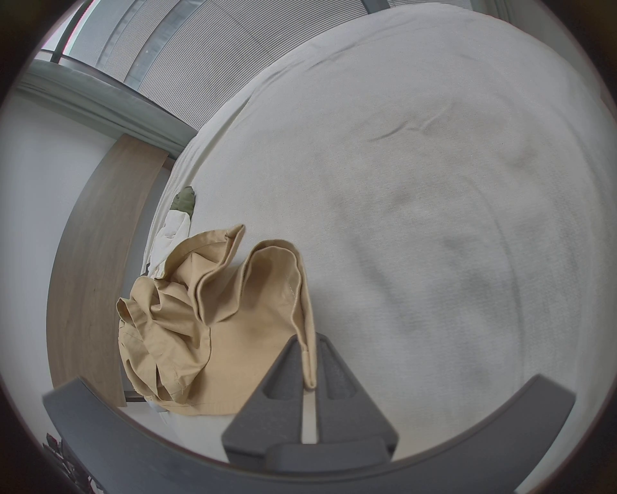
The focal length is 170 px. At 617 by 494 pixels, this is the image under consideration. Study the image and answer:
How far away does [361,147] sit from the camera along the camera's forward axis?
13.0 centimetres

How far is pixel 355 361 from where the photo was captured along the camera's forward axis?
93 mm

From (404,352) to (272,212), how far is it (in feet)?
0.532

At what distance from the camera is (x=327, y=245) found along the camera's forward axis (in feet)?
0.412

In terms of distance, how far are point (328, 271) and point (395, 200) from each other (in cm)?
6.9

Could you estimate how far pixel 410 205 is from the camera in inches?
3.87

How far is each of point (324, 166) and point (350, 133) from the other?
0.144 ft

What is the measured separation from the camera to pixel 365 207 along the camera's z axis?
0.116 meters

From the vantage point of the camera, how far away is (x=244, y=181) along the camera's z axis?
0.726 feet

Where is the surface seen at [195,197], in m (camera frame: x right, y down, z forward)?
(-0.265, -0.118, 0.338)

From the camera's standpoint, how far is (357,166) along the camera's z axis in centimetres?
12.8

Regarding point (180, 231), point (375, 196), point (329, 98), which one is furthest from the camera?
point (180, 231)

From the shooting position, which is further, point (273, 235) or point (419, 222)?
point (273, 235)

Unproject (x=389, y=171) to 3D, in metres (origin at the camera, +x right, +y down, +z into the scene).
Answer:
(0.061, -0.057, 0.111)

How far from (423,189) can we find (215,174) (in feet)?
1.167

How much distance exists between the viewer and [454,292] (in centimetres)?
7.3

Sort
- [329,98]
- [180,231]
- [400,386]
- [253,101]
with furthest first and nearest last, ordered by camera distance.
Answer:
[253,101] > [180,231] > [329,98] > [400,386]

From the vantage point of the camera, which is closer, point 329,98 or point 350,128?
point 350,128

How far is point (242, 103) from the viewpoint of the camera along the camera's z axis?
0.391 m

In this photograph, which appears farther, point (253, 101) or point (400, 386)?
point (253, 101)

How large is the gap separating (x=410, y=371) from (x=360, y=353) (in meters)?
0.033

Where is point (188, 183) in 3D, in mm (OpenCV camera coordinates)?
(-358, -192, 413)

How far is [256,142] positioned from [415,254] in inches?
10.90
